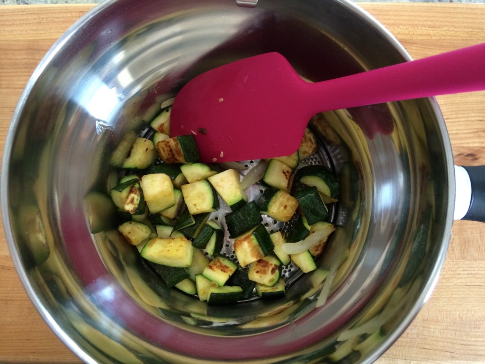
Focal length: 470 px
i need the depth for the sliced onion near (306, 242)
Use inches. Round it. 13 inches
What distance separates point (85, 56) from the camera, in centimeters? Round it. 29 centimeters
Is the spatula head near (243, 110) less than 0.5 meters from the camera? Yes
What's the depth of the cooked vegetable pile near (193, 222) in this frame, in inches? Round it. 13 inches
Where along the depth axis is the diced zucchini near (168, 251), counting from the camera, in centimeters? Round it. 32 centimeters
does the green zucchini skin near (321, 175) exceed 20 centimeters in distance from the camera Yes
